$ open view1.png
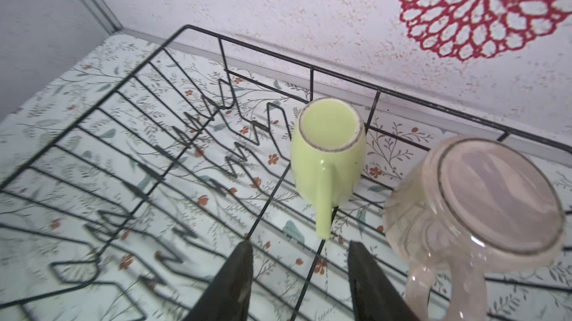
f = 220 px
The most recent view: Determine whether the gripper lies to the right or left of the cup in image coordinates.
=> Left
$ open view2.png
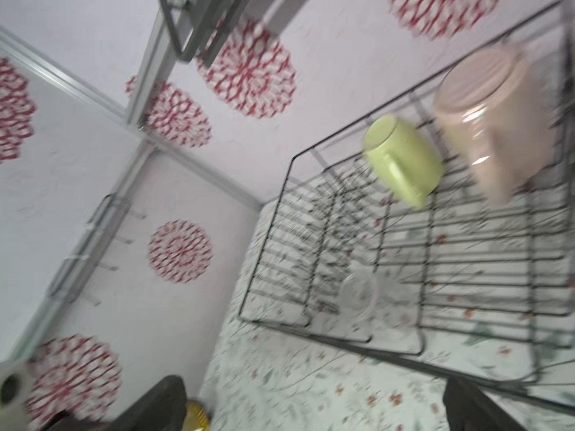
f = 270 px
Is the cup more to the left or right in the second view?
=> Right
